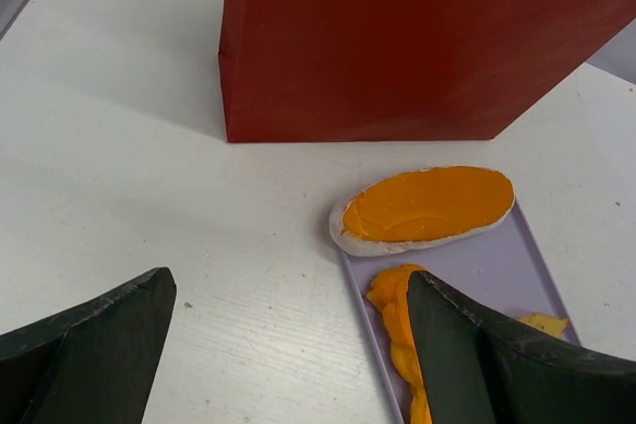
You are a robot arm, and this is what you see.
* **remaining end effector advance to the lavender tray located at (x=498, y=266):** 17.9 cm
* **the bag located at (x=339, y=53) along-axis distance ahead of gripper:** 23.3 cm
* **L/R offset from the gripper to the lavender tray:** 21.1 cm to the right
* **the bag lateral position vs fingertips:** 3.1 cm to the right
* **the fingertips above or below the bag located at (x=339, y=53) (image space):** below
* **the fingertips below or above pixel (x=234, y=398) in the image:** above
